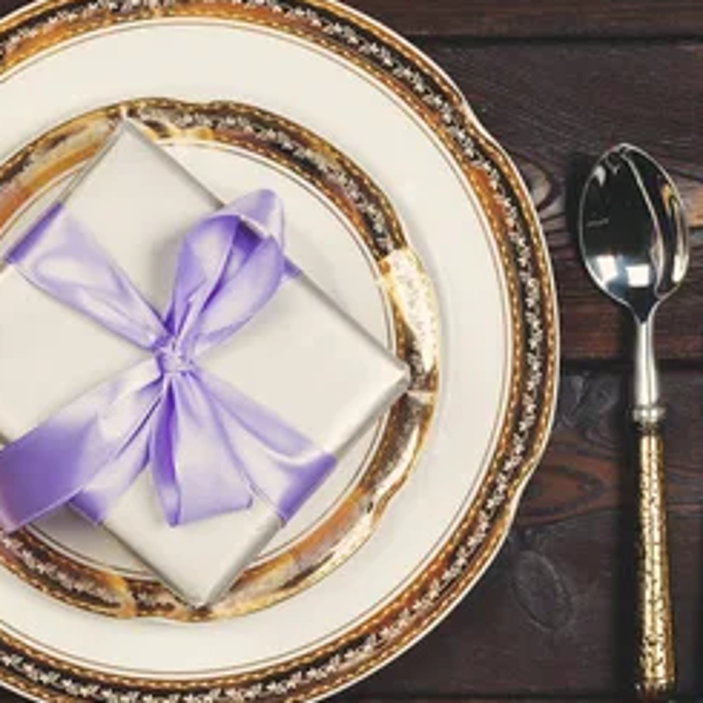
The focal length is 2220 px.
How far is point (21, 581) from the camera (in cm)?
77.0
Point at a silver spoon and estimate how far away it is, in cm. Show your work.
Position in the image: (641, 282)
Edges: (624, 144), (658, 701)
Span in pixels = sqrt((658 - 624)^2 + (701 - 144)^2) = 558 px
Real span ≈ 19.6 cm
Distance from the camera = focal length * real span / span in pixels = 2220 * 19.6 / 558 = 78.0 cm
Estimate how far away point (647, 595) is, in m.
0.775
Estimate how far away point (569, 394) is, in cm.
79.5
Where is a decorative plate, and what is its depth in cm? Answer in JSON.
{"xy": [328, 193], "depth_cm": 77.0}
